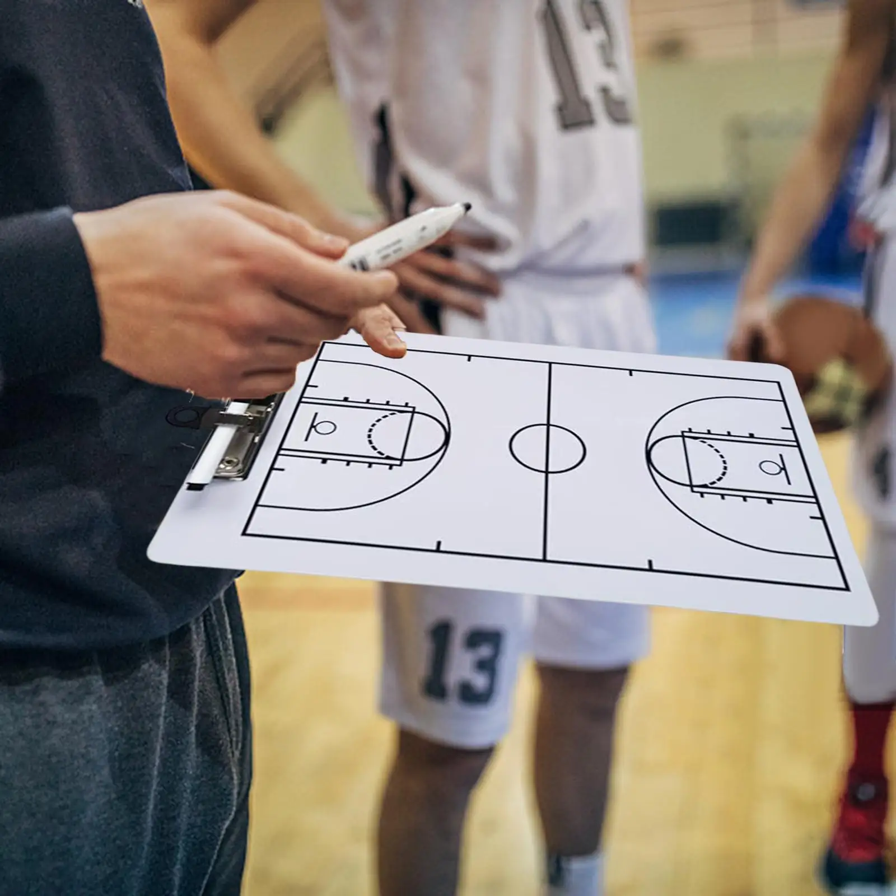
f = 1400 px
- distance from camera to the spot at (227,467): 88.3 cm
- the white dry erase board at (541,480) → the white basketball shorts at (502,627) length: 34.7 cm
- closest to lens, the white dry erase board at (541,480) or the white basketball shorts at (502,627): The white dry erase board
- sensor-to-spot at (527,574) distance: 85.2 cm
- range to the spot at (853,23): 103.0 cm
